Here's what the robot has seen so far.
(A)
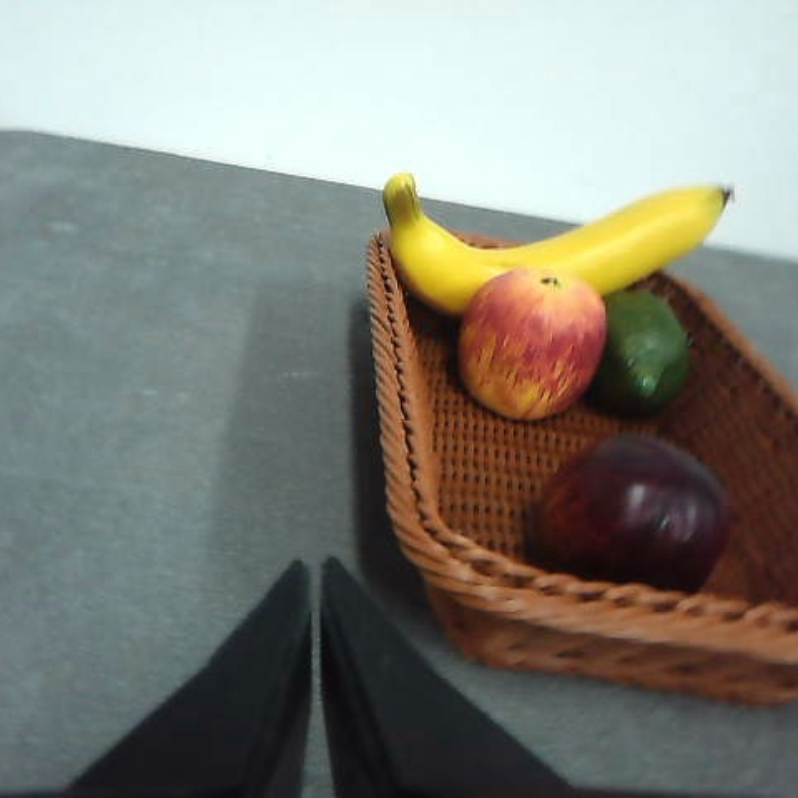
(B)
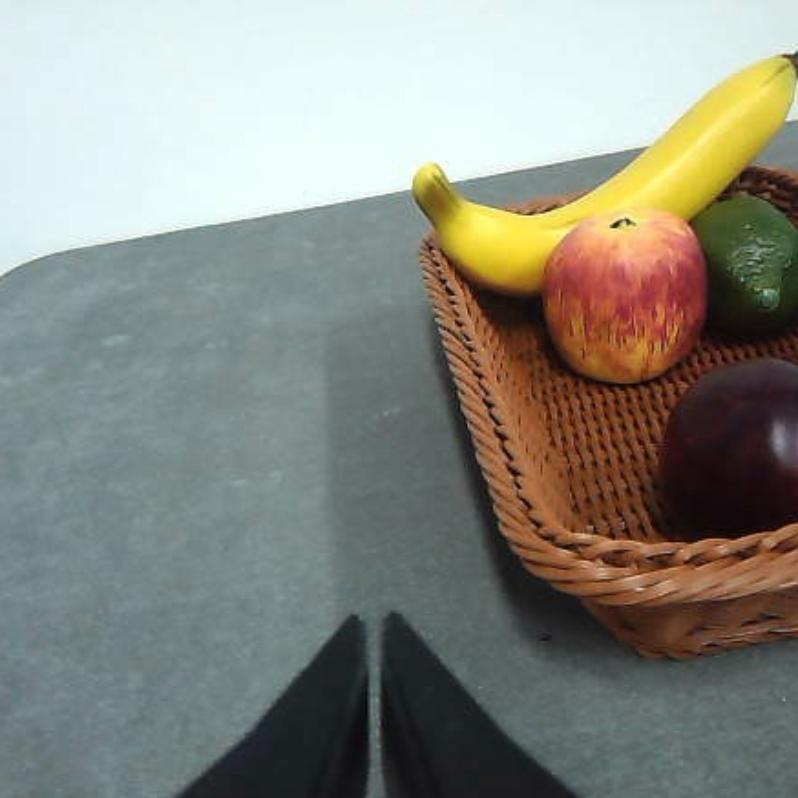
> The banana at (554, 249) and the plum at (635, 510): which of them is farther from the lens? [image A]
banana
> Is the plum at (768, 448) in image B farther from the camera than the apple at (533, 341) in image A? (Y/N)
N
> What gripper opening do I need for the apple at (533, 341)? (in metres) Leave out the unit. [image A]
0.069
